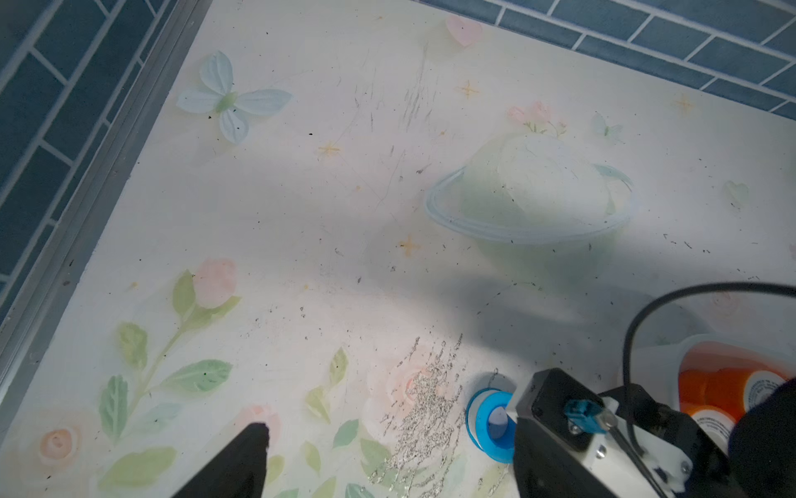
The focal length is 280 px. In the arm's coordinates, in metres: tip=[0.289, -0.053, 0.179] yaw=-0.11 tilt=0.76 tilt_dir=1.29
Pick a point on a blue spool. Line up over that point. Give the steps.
Blue spool: at (491, 424)
Where the gripper would land: (360, 378)
Offset right in the picture: about 0.123 m
Offset up in the picture: about -0.040 m
Picture right, in the arm's axes = (cos(yaw), sin(yaw)) = (cos(-0.11), sin(-0.11)) = (0.994, -0.110)
Picture up, in the arm's axes = (-sin(yaw), cos(yaw)) = (0.110, 0.994)
Move = offset right * picture right + offset up * picture up = 0.123 * (0.994, -0.110) + (-0.040) * (0.110, 0.994) = (0.118, -0.053) m
Goal = tip + move = (0.289, -0.053) + (0.118, -0.053) = (0.407, -0.106) m
Distance to move = sqrt(0.118^2 + (-0.053)^2) = 0.129 m
Already lined up (within 0.02 m)? 0.129 >= 0.02, so no
